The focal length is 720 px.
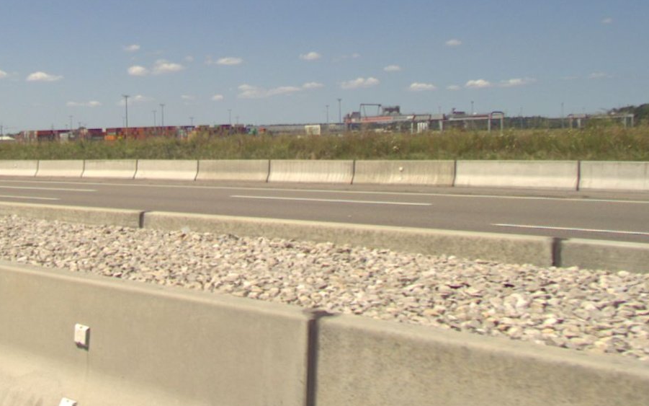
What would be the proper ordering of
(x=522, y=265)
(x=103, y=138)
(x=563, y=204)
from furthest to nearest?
(x=103, y=138)
(x=563, y=204)
(x=522, y=265)

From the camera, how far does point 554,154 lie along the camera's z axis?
25.8 meters

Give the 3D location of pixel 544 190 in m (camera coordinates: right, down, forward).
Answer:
(6.15, -0.42, 22.65)

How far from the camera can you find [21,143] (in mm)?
40965

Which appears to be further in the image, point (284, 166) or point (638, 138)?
point (284, 166)

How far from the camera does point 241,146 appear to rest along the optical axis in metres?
32.5

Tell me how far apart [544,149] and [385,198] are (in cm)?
804

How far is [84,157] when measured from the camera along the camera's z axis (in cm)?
3679

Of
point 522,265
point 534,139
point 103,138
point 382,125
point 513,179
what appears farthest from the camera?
point 103,138

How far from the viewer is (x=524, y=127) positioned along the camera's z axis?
27.4 metres

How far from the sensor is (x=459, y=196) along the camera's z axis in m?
21.5

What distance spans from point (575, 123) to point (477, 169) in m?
4.89

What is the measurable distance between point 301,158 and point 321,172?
4089 mm

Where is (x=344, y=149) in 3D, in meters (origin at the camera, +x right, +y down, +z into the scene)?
(0.73, -2.12, 29.68)

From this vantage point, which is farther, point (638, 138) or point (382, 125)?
point (382, 125)

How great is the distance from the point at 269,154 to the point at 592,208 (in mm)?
16189

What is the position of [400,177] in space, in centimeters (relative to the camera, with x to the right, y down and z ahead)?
(243, -85, 2505)

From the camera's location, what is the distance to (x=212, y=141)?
33.4 metres

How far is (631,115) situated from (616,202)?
8256 mm

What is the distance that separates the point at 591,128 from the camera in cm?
2615

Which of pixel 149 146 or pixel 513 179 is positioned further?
pixel 149 146

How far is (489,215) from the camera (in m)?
15.6

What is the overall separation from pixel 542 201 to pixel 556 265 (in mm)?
15594
